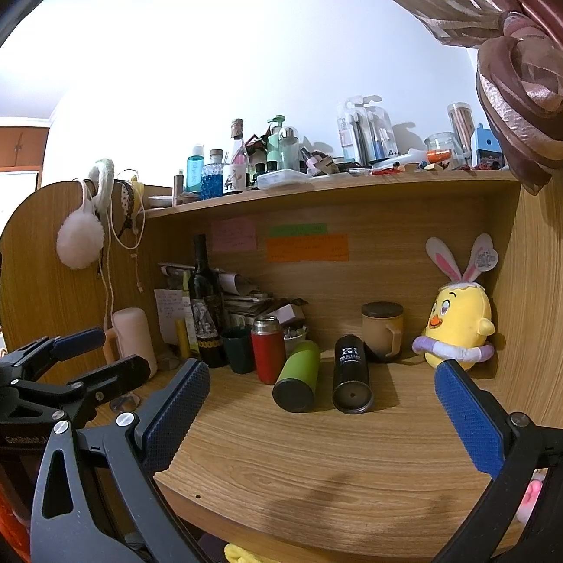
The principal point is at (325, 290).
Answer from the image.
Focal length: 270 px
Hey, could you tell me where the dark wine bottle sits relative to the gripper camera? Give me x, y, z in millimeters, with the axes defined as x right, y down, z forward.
[-244, -7, 527]
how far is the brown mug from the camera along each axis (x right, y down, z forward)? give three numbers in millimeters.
[123, 60, 523]
